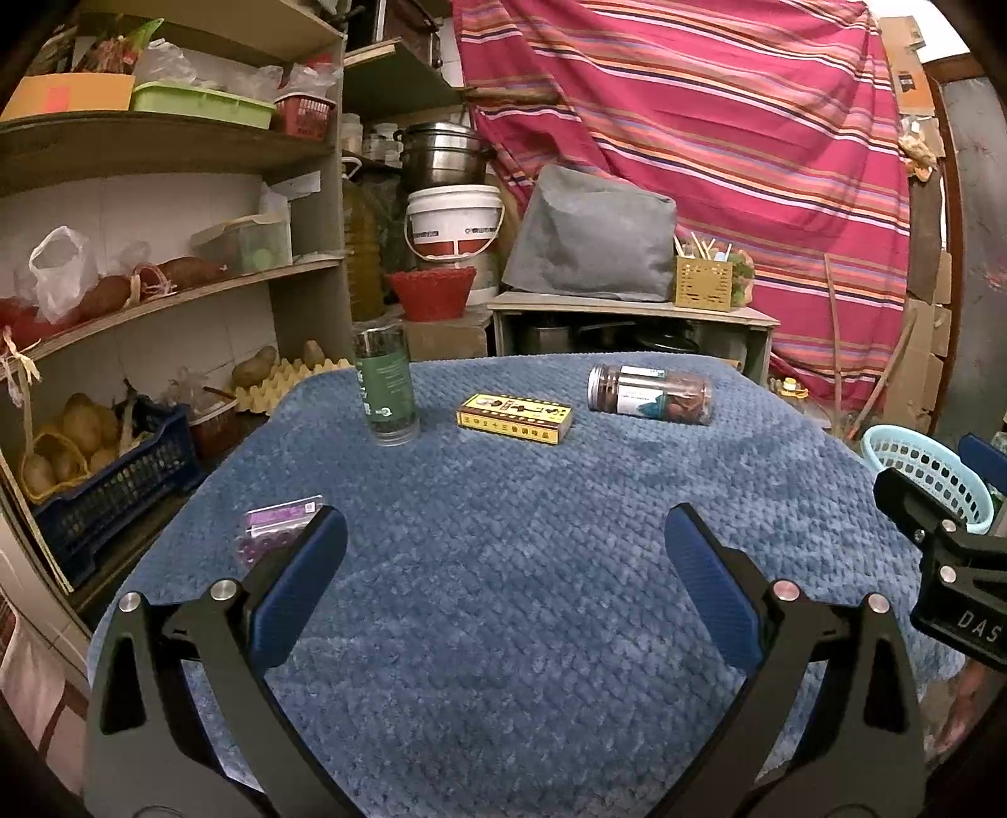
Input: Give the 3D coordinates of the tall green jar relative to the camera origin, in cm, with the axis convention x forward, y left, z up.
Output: (38.4, 11.9, 1.7)
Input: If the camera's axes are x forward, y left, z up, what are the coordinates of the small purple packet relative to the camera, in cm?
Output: (26.3, 18.1, -10.0)
